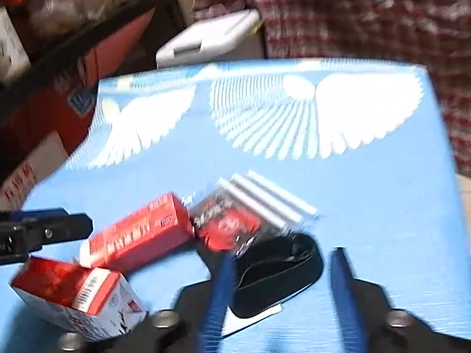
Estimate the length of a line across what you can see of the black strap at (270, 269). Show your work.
Real size ≈ 4.1 cm
Opposite edges: (257, 242), (285, 300)
Apparent size = √((285 - 257)² + (300 - 242)²) = 64 px
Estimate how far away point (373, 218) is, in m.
0.23
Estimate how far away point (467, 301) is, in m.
0.16
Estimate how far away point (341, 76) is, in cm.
38.9
